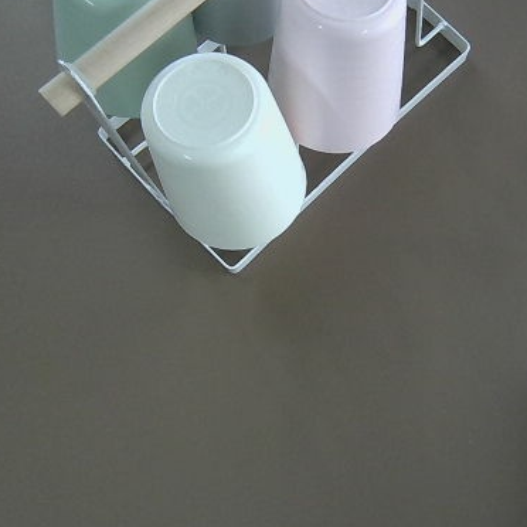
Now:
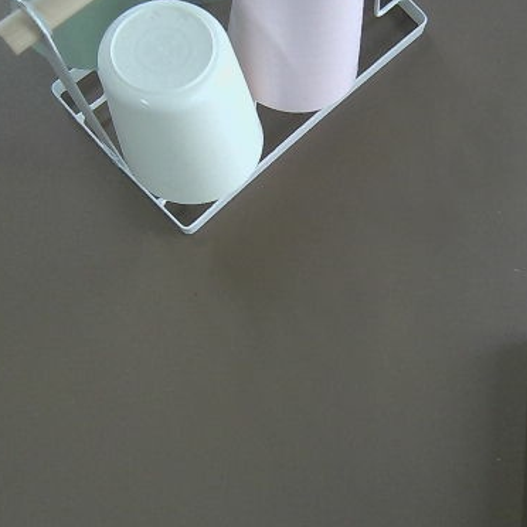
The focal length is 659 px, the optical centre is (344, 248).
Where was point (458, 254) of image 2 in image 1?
[508, 287]
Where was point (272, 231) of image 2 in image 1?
[317, 268]
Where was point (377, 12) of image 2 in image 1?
[418, 41]
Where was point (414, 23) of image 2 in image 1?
[457, 50]
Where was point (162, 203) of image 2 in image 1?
[207, 245]
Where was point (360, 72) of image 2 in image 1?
[403, 104]
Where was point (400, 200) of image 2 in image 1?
[446, 232]
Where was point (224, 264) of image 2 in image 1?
[270, 302]
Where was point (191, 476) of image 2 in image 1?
[242, 519]
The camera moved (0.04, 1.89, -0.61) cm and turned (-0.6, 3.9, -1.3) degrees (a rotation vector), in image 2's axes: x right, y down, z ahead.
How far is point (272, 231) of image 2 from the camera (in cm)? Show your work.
Match in image 1: (317, 268)
Lens distortion: small
With the camera's turn undone = (317, 268) rotated by (0.6, -3.9, 1.3) degrees = (272, 260)
Disparity in y = 260 - 231 = 29 px
Pixels from centre = 260 - 248 = 12 px
Depth = (focal length · move down - pixels from centre · move ahead) / disparity = (659 · 1.89 - 12 · (-0.61)) / 29 = (1245.51 - (-7.32)) / 29 = 1252.83 / 29 = 43.2 cm
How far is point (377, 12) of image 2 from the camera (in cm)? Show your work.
Match in image 1: (418, 41)
Lens distortion: small
With the camera's turn undone = (418, 41) rotated by (0.6, -3.9, 1.3) degrees = (378, 36)
Disparity in y = 36 - 12 = 24 px
Pixels from centre = 36 - 248 = -212 px
Depth = (focal length · move down - pixels from centre · move ahead) / disparity = (659 · 1.89 - (-212) · (-0.61)) / 24 = (1245.51 - 129.32) / 24 = 1116.19 / 24 = 46.5 cm
